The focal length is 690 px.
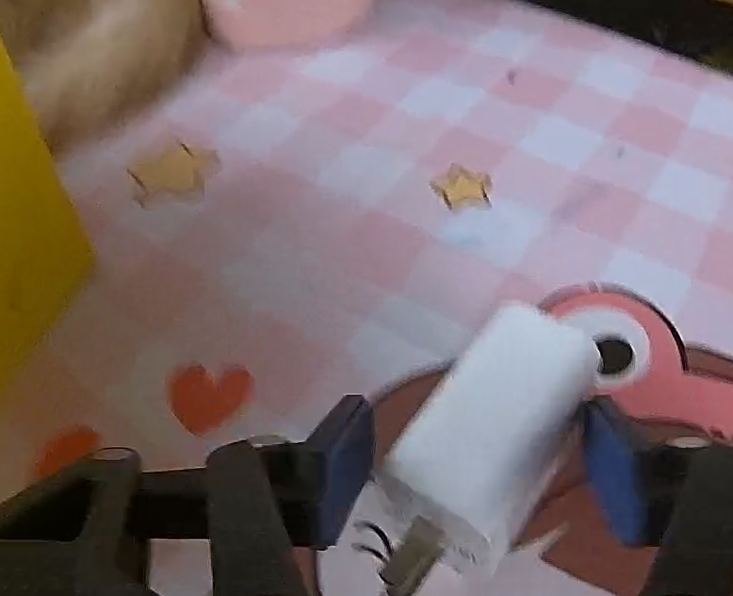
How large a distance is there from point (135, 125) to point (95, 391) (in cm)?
12.9

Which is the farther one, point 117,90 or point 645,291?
point 117,90

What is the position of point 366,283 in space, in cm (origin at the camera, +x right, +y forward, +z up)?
(0.0, 21.8, 0.4)

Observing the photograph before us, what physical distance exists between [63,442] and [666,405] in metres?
0.17

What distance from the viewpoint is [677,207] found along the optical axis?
0.23m

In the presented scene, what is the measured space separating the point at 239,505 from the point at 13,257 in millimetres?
149

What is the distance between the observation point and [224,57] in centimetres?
30.9

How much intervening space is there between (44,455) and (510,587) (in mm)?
134

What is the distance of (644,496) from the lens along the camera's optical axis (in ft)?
0.29

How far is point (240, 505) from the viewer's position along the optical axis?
3.22 inches

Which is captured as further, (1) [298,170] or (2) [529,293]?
(1) [298,170]

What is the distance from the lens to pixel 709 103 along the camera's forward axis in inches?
10.26

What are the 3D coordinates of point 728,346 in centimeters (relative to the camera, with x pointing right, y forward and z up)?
(10.6, 18.8, -1.6)

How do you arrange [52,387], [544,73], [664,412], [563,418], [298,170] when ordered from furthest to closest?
[544,73]
[298,170]
[52,387]
[664,412]
[563,418]

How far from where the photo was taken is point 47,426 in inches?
7.67

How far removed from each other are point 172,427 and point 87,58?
0.18m

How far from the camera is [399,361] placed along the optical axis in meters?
0.20

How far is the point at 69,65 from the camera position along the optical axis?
0.28 metres

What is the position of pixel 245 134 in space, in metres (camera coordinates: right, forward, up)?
(-0.049, 0.270, 0.063)

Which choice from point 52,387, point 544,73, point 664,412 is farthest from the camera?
point 544,73

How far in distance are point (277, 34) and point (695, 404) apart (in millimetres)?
229

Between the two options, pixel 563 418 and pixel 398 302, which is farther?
pixel 398 302

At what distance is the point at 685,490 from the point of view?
0.08 metres
